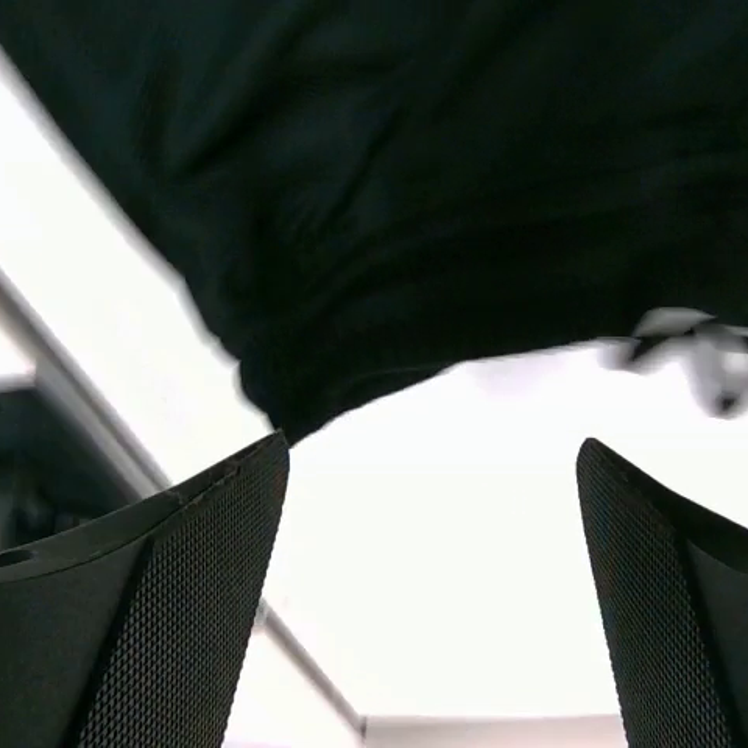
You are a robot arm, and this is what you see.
> Straight-line distance from the fingertips of the gripper to the drawstring: greater than 8 cm? Yes or no?
yes
> in the image, relative to the fabric at (x=390, y=190), is the drawstring left or right?
right
> Which way does the fabric at (x=390, y=190) have to go in the picture to reach the drawstring? Up or down?
down
